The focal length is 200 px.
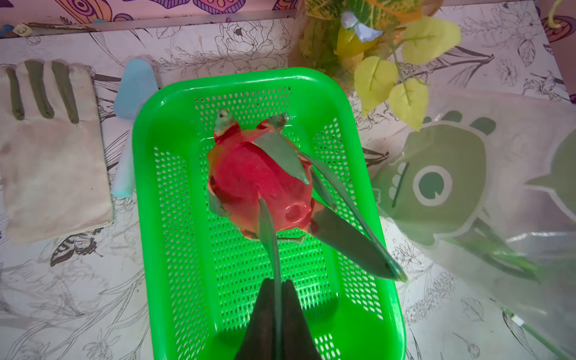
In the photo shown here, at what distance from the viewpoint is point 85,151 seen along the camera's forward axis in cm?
30.2

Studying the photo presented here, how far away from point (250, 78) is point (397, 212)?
249 mm

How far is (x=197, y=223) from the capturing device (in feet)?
1.006

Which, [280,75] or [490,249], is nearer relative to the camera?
[490,249]

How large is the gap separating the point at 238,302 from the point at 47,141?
363mm

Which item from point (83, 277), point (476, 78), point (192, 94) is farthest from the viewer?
point (476, 78)

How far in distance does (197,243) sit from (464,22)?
681 mm

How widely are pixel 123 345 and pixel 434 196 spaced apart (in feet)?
1.435

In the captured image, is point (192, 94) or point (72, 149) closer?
point (192, 94)

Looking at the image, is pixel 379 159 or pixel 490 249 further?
pixel 379 159

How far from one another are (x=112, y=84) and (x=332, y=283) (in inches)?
18.30

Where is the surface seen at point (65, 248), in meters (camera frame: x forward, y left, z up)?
(0.288, 0.305, -0.097)

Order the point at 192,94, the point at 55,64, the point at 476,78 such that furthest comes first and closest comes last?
the point at 476,78, the point at 55,64, the point at 192,94

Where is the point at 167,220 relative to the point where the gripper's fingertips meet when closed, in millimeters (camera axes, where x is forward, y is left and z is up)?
(145, 133, 1)

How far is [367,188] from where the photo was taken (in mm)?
251

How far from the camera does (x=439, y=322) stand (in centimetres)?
33.7

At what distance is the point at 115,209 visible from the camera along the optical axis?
30.2cm

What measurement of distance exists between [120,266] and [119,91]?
0.249 m

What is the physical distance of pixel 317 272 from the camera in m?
0.320

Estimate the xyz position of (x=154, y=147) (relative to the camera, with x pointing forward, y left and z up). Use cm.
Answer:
(24.2, 14.8, 3.2)

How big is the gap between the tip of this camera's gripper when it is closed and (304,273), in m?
0.245

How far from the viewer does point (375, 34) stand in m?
0.190

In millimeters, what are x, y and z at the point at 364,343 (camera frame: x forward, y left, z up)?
(257, -109, -200)

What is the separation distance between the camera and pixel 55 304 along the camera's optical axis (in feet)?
0.908

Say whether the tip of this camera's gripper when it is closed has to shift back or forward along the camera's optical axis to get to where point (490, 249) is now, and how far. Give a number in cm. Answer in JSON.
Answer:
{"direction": "forward", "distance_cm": 8.3}

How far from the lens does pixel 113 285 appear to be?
0.944 feet

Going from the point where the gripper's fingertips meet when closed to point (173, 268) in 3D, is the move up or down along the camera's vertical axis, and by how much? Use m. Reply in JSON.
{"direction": "down", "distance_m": 0.049}
